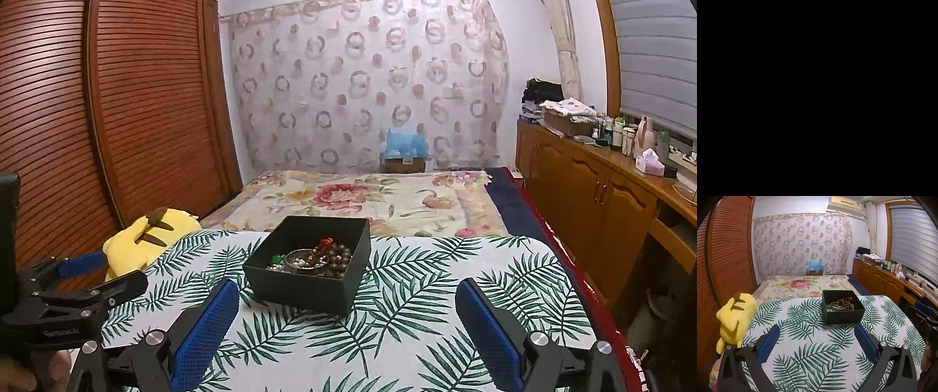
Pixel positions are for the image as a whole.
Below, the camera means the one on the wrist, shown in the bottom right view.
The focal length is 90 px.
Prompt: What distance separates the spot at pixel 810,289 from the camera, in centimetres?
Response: Approx. 109.7 centimetres

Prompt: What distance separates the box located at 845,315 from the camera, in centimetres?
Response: Approx. 26.7 centimetres

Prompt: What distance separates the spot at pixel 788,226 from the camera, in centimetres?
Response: Approx. 148.2 centimetres

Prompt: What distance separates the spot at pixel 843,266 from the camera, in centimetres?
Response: Approx. 214.6 centimetres

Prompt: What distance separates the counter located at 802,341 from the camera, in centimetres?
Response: Approx. 23.6 centimetres

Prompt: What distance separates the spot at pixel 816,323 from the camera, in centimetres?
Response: Approx. 29.3 centimetres

